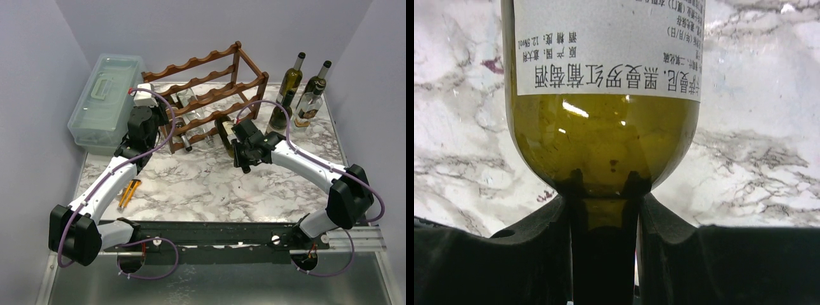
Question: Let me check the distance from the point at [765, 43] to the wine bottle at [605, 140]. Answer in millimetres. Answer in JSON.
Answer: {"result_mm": 168}

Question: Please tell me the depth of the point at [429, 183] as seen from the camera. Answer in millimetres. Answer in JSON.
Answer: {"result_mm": 279}

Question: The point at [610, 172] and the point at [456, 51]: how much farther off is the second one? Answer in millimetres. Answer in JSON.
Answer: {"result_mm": 121}

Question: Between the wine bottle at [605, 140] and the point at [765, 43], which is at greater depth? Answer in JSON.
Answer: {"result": "point at [765, 43]"}

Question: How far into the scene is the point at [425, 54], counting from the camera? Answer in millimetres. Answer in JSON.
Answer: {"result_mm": 218}

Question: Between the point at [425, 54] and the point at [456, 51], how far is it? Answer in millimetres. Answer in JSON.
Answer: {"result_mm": 30}

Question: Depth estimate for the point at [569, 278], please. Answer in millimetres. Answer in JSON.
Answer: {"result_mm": 106}

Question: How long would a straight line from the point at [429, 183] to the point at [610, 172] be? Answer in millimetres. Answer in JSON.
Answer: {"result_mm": 284}

